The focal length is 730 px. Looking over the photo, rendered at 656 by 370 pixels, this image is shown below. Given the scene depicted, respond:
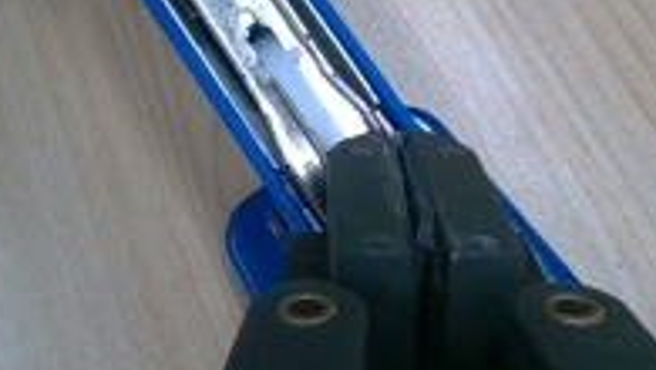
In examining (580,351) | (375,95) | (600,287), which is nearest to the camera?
(580,351)

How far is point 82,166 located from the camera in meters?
0.15

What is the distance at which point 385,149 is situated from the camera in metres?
0.10

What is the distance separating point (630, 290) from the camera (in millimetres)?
140

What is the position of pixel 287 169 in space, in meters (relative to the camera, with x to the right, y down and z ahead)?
(-0.005, -0.002, 0.099)

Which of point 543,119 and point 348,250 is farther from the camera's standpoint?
point 543,119

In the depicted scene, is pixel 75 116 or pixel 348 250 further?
pixel 75 116

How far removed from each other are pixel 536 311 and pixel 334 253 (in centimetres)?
2.1

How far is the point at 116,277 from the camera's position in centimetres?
14.5

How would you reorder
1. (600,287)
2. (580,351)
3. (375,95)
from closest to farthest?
1. (580,351)
2. (375,95)
3. (600,287)

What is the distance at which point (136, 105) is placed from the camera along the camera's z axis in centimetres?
15.5

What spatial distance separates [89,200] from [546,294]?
104 millimetres

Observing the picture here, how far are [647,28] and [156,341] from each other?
0.12 metres

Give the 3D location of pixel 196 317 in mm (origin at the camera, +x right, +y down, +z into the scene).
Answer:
(-25, 25, 142)

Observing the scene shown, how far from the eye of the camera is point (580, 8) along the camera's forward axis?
157 millimetres

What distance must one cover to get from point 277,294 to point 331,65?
0.134 ft

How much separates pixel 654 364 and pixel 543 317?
1.1cm

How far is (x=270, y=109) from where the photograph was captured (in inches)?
3.99

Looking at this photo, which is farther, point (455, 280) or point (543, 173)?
point (543, 173)

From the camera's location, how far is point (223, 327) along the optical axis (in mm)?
141

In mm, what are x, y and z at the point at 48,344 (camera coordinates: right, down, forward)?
(-53, 30, 142)

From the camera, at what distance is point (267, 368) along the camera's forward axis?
6.3cm
